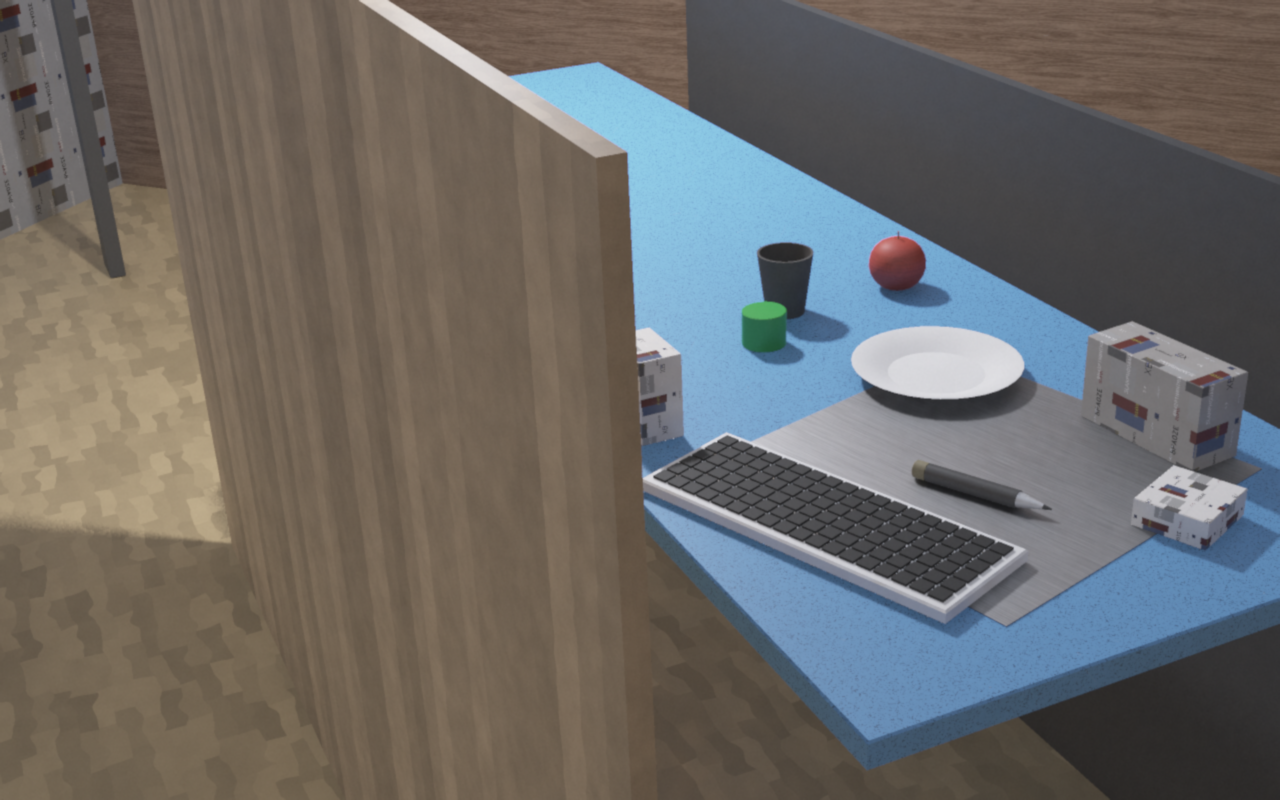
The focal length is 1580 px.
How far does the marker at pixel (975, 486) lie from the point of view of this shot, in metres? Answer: 1.52 m from the camera.
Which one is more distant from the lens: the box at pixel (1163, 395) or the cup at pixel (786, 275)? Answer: The cup is further away.
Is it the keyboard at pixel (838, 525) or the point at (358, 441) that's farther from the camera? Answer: The point at (358, 441), by depth.
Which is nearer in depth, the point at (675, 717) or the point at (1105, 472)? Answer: Going with the point at (1105, 472).
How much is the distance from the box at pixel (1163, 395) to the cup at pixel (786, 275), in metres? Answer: They're about 0.50 m apart.
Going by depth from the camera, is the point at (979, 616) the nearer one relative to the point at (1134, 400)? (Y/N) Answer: Y
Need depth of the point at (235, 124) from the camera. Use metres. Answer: 2.01 m.
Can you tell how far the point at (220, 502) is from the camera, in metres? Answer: It's roughly 3.33 m from the lens.
